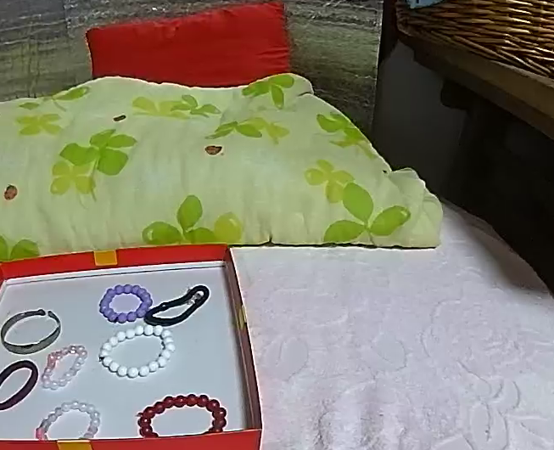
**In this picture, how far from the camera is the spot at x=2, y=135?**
Approximately 640 mm.

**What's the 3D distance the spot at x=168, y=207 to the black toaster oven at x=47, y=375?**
No black toaster oven visible.

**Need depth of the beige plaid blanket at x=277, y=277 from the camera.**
Beige plaid blanket not found.

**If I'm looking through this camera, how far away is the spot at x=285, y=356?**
Approximately 470 mm.

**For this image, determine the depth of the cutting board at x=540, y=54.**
Not visible.

